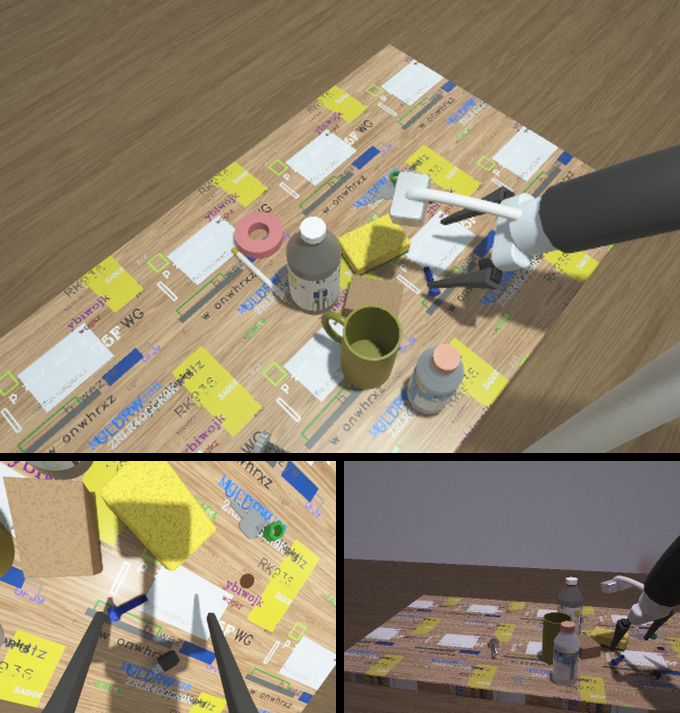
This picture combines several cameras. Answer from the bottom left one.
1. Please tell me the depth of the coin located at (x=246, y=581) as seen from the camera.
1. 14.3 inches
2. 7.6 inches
2.
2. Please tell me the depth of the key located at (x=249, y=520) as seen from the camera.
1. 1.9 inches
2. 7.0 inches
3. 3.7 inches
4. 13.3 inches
2.
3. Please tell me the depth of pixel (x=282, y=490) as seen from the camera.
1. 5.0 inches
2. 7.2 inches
2.
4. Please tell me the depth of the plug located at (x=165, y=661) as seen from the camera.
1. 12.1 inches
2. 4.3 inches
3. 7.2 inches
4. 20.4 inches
3.
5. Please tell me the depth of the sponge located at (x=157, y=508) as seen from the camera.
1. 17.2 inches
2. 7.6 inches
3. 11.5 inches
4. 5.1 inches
4.
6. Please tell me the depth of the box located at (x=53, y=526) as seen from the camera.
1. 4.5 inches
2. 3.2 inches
1.
